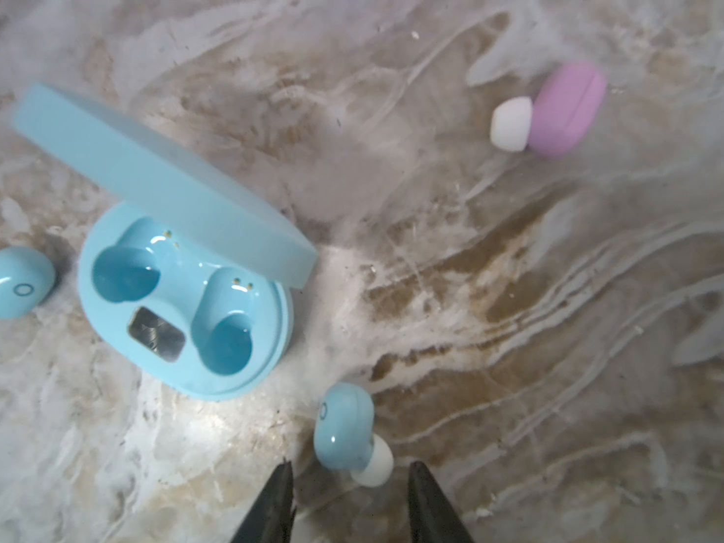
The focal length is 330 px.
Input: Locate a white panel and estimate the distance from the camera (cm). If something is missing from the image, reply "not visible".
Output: not visible
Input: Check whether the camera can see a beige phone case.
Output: no
